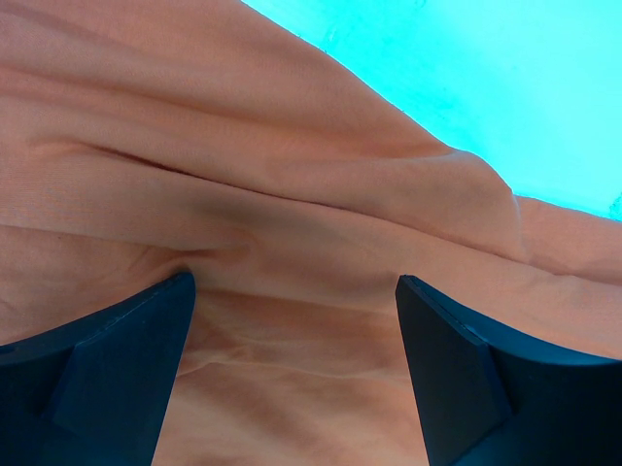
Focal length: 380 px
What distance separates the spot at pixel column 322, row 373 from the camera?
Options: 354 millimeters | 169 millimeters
169 millimeters
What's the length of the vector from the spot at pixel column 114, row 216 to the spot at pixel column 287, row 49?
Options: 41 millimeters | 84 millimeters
84 millimeters
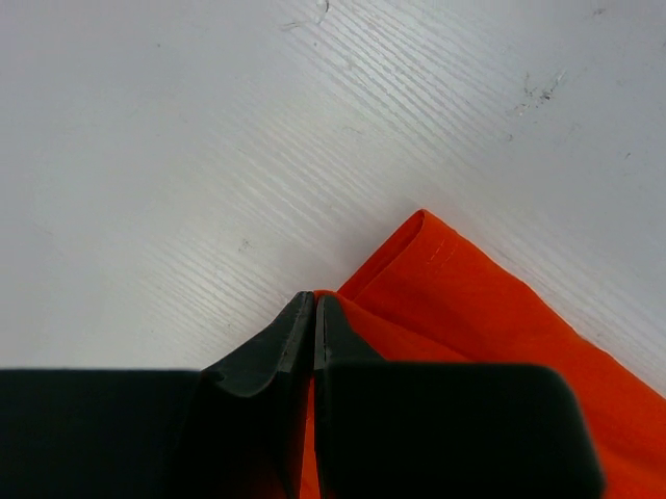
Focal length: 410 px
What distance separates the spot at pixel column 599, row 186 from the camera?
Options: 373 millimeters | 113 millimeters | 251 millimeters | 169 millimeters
169 millimeters
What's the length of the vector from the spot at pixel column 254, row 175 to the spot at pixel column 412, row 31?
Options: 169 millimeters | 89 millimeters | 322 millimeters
89 millimeters
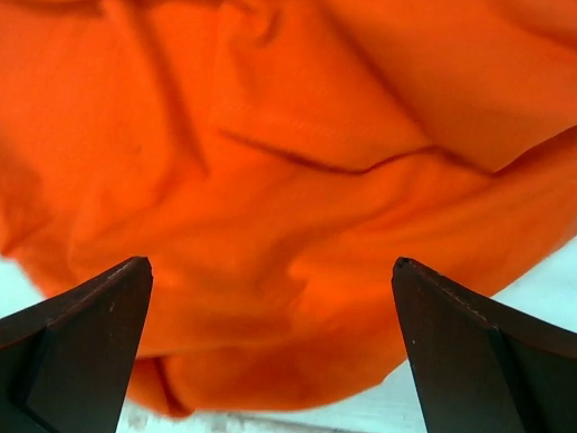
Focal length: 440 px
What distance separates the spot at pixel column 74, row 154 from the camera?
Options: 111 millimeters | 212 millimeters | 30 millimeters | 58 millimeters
212 millimeters
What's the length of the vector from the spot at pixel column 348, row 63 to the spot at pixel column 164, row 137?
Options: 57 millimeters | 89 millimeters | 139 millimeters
89 millimeters
